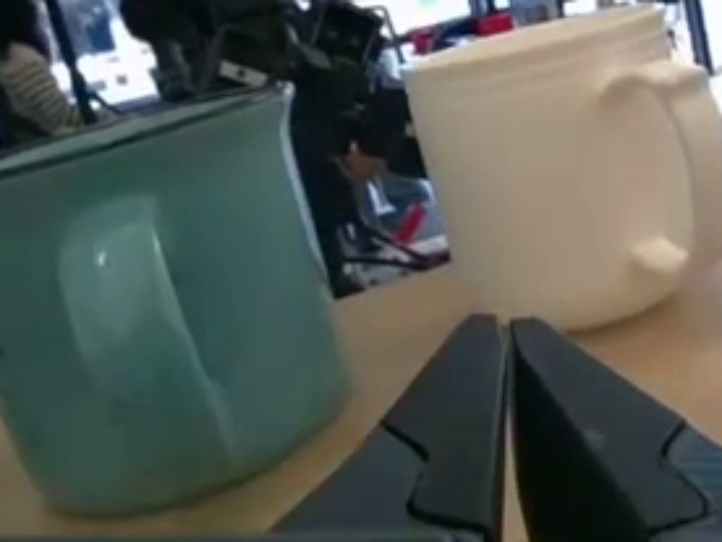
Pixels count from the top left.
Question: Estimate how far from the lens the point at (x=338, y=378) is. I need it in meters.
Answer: 0.252m

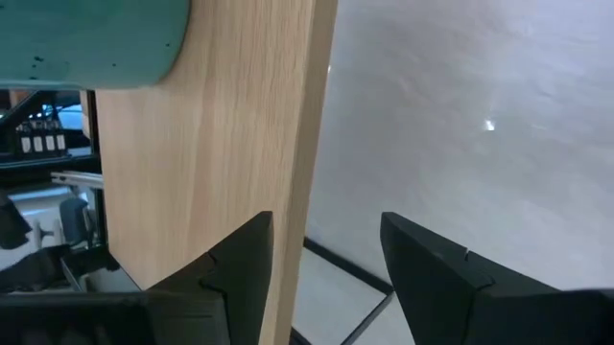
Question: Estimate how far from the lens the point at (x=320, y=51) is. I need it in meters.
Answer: 0.099m

